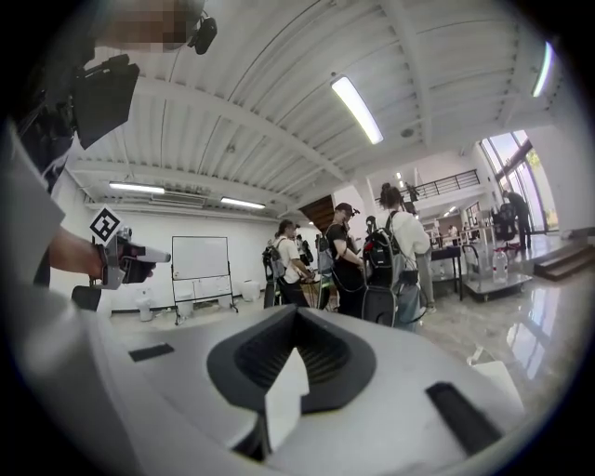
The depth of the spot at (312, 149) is 7.4 ft.
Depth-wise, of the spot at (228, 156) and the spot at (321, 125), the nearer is the spot at (321, 125).
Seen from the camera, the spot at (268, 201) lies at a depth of 11.9 ft.
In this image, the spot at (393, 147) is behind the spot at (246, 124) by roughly 2.6 ft.
